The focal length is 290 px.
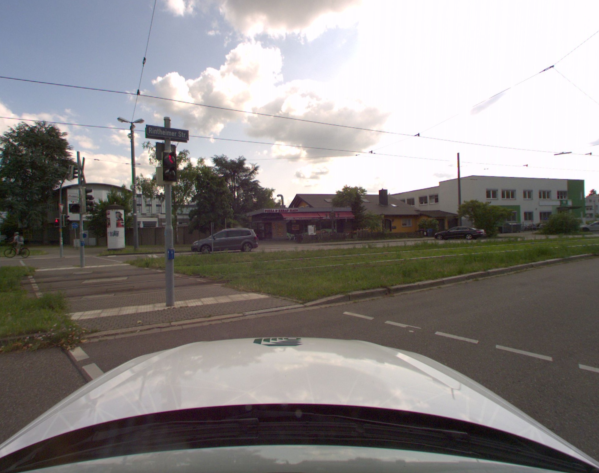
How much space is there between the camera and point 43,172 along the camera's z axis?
3765 cm

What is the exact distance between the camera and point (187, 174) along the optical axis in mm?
31169

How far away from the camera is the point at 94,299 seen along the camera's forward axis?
6057 mm

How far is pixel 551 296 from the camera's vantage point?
20.9ft

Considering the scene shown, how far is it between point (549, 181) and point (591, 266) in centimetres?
5940

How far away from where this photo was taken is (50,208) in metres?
45.1

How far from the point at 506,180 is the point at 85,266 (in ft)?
198

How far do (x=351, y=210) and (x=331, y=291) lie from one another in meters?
33.3

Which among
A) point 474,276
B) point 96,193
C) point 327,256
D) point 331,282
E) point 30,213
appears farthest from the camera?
point 96,193

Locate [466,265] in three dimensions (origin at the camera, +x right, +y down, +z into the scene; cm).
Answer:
(504, 87, 940)

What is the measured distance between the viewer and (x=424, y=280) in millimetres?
7380

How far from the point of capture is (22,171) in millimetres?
37235

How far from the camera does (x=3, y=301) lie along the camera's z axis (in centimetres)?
583

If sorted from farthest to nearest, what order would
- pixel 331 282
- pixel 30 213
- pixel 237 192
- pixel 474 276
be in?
pixel 237 192 > pixel 30 213 > pixel 474 276 > pixel 331 282

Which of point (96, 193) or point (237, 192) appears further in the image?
point (237, 192)

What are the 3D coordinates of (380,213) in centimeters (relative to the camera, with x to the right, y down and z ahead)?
(1183, -338, 4446)

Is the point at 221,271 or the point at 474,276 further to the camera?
the point at 221,271

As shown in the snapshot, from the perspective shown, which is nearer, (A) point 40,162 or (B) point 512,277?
(B) point 512,277

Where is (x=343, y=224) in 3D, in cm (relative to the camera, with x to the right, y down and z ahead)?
(573, -166, 3964)

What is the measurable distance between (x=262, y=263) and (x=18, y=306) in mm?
7684

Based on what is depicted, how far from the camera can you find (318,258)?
14.5 m

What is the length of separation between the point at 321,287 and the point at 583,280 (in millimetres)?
6749

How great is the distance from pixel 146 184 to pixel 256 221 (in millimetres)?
15497
